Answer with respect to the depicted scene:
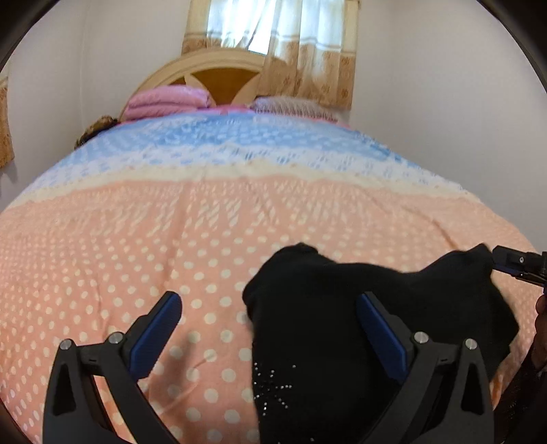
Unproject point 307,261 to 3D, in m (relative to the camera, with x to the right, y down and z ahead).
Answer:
(0.025, 0.017, 0.126)

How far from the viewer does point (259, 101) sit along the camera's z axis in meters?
1.296

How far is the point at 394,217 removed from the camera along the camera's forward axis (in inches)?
11.22

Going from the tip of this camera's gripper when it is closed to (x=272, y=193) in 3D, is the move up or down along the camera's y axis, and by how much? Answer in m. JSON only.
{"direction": "up", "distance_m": 0.095}

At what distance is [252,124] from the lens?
31.29 inches

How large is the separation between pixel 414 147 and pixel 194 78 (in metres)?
1.928

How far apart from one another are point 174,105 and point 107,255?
1.288 metres

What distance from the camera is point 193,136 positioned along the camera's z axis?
1.932 feet

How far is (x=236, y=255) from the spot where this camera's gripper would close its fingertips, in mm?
80

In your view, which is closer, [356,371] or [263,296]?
[356,371]

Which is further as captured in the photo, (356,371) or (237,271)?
(237,271)

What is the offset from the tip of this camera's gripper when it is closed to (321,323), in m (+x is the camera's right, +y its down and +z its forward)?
(0.030, 0.013, -0.029)

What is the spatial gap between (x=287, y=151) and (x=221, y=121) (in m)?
0.534

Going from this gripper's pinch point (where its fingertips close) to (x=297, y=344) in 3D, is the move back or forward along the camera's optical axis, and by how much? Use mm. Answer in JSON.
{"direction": "back", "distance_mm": 35}

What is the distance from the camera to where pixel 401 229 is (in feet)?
0.829

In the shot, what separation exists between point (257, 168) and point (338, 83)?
1736 millimetres

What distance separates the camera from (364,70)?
1.368m

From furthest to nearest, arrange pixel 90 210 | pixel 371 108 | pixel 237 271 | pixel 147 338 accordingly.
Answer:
pixel 371 108 → pixel 90 210 → pixel 237 271 → pixel 147 338

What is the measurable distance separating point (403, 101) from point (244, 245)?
210.1cm

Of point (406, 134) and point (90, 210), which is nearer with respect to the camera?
point (90, 210)

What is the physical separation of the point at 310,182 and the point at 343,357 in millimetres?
311

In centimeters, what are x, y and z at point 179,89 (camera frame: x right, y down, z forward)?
(-58.3, -96.1, 106.7)

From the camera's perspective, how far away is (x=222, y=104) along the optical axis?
1.474 meters

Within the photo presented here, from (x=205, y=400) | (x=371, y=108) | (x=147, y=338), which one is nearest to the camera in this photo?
(x=147, y=338)

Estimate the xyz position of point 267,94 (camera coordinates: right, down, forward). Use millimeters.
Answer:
(7, -1136, 1435)

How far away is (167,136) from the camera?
1.988ft

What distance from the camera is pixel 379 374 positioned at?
7.6cm
